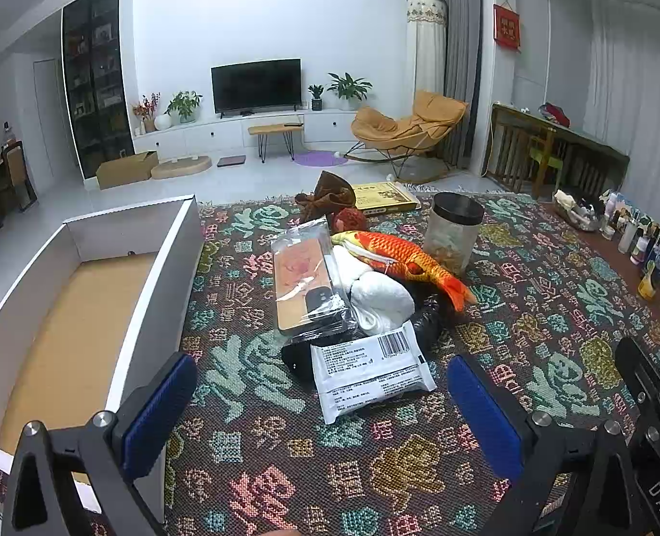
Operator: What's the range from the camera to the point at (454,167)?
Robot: 243 cm.
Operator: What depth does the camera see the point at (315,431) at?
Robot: 26 cm.
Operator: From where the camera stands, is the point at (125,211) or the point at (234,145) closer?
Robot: The point at (125,211).
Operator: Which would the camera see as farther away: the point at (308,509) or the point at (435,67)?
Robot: The point at (435,67).
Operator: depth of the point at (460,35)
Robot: 183 cm.
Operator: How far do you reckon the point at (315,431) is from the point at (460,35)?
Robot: 296 cm.
